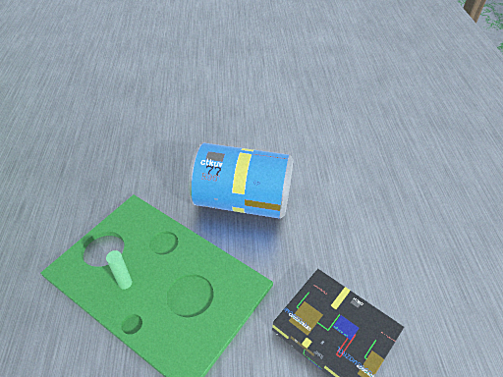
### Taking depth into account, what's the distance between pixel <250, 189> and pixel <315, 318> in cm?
14.8 cm

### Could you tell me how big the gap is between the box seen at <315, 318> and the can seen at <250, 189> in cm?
7.2 cm

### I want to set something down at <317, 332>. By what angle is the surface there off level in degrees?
0 degrees

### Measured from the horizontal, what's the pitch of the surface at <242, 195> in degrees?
69 degrees

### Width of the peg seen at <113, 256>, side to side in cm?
1.4 cm

